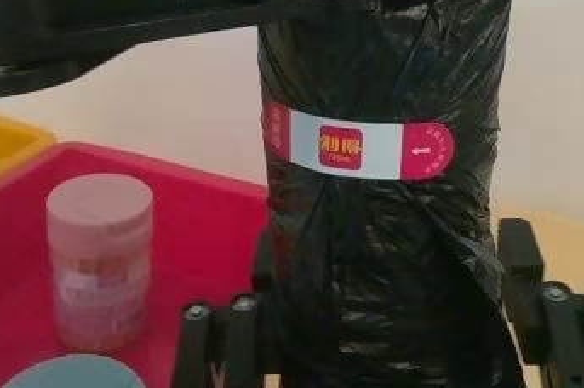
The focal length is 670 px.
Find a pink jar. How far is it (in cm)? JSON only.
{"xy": [103, 211], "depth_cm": 32.1}
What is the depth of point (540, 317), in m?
0.145
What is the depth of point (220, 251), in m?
0.396
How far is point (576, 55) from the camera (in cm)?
42.4
